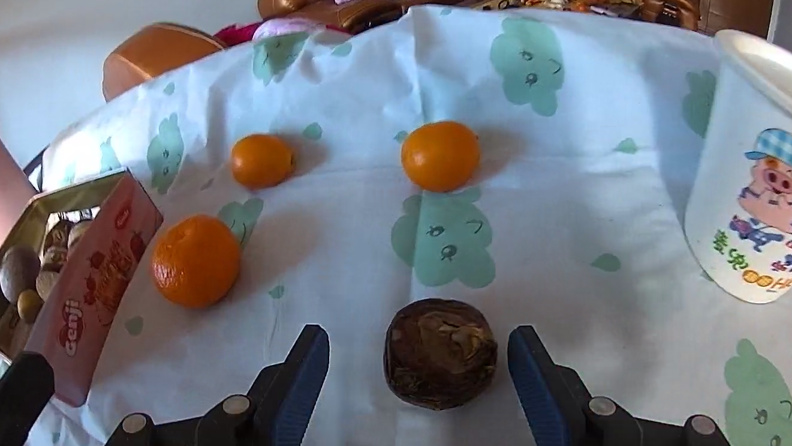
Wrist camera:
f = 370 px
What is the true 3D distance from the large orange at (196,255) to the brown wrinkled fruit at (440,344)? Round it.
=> 4 inches
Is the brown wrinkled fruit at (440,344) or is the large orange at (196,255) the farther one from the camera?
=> the large orange
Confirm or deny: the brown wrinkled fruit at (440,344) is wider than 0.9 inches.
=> yes
